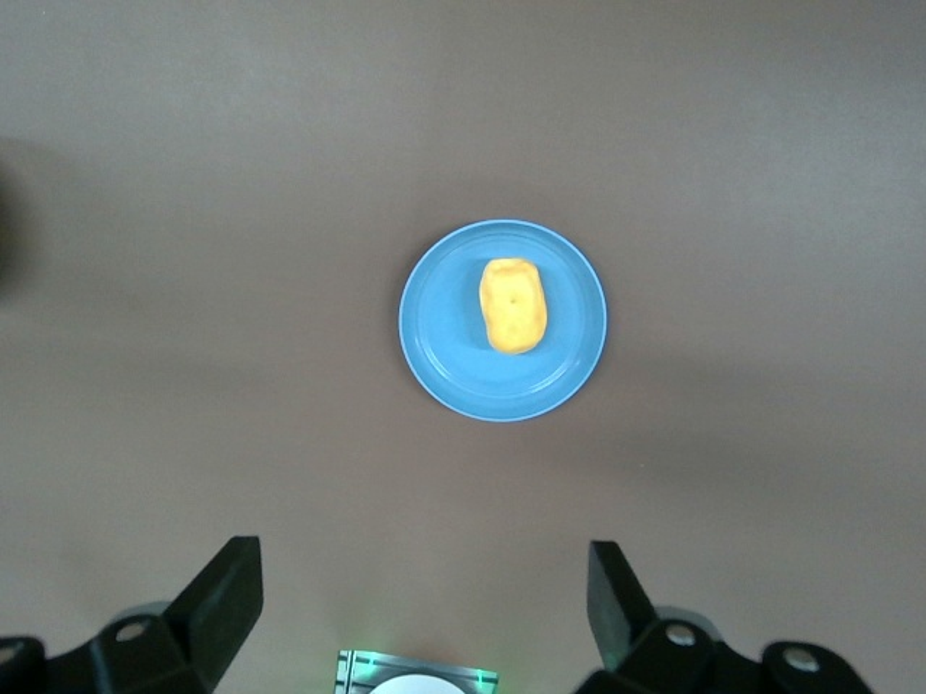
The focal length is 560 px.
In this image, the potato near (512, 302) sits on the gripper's right.
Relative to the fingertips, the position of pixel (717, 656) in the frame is lower.
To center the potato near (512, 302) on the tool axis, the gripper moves 5.5 centimeters to the right and 6.2 centimeters up.
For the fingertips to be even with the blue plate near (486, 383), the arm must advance 40.4 centimeters.
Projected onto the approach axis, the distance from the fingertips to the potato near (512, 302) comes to 34.3 centimeters.
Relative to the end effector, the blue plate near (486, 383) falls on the right.
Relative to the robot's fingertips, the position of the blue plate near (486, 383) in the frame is higher.
